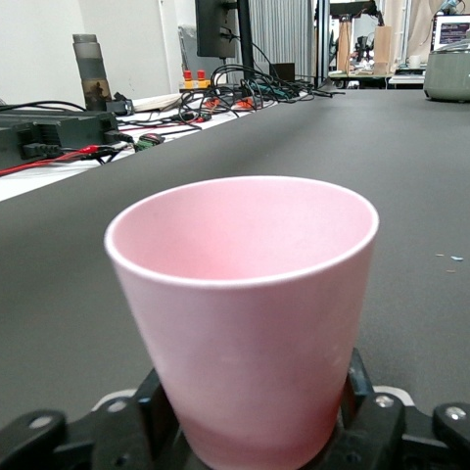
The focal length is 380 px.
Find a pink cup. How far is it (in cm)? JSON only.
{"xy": [243, 271], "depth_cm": 14.7}
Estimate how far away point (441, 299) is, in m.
0.210
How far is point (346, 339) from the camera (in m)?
0.103
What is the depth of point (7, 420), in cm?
14.4
